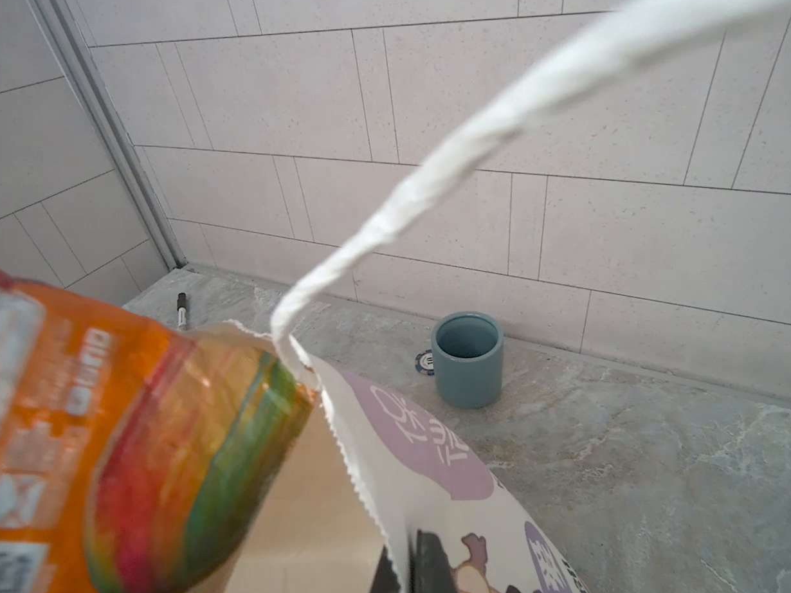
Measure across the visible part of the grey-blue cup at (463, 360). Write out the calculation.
True size ≈ 7.0 cm
Endpoints: (433, 360), (502, 360)
Apparent size = 502 - 433 = 69 px
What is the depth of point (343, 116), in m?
0.52
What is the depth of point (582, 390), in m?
0.48
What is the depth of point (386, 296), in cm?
65.4
